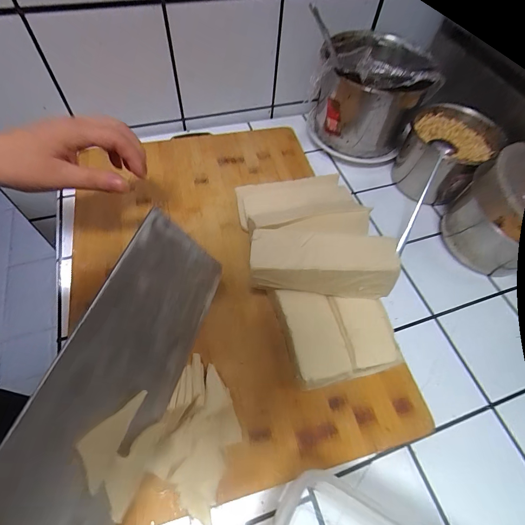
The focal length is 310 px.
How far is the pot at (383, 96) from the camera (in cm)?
47.7
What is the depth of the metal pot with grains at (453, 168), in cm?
44.8
